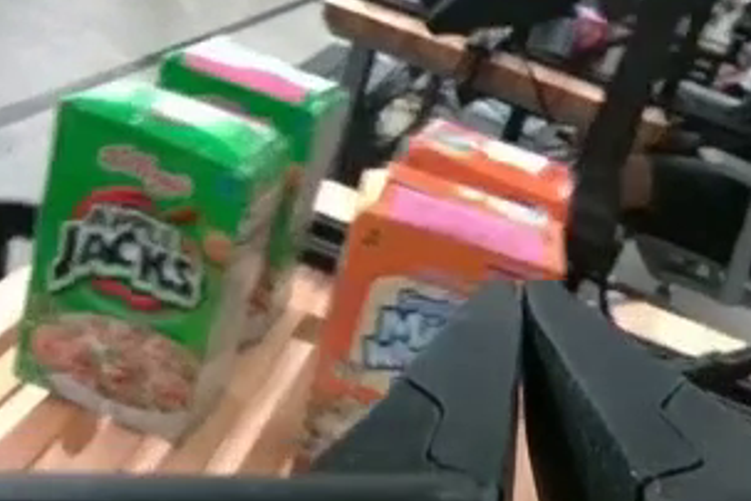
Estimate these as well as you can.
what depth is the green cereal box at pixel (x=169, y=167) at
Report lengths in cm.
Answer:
27.4 centimetres
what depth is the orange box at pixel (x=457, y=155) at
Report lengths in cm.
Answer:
33.2 centimetres
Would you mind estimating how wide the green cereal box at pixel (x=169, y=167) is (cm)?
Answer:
7.9 centimetres
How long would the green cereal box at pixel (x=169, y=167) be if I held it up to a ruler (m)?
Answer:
0.125 metres
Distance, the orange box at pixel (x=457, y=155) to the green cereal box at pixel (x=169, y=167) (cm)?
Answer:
11.4 centimetres
